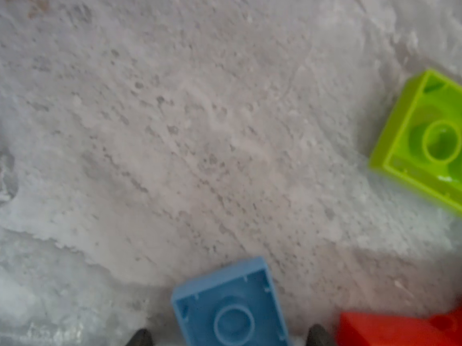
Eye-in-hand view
With x growing to the right, is centre_x minus the green brick at [452, 145]'s x less than zero?
Yes
Suppose a robot drags the green brick at [452, 145] a little to the left. Relative to the image, is that toward the centre or away from the centre?
Toward the centre
